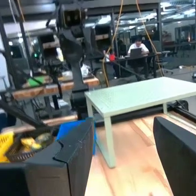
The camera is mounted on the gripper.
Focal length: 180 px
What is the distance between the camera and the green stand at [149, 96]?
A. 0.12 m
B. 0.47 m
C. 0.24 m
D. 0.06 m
B. 0.47 m
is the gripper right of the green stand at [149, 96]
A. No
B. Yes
A. No
